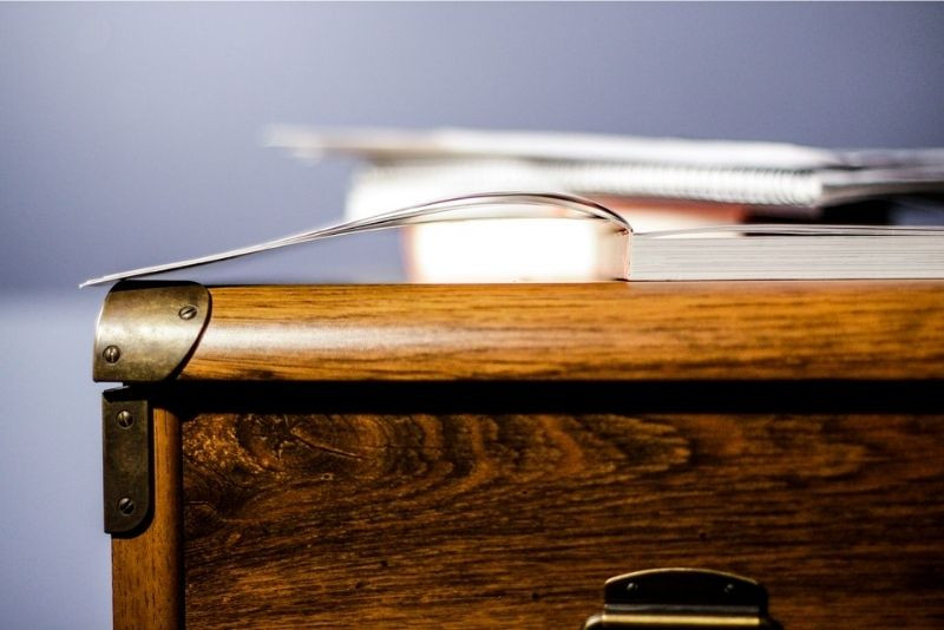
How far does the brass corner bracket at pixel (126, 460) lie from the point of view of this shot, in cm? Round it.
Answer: 28 centimetres.
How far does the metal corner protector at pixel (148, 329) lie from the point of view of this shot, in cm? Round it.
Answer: 27 centimetres.
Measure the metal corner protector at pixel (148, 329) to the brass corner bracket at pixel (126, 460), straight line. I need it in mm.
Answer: 40 millimetres.
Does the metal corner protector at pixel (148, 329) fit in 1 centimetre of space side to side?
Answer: Nope.
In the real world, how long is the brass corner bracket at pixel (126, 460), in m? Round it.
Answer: 0.04 metres.
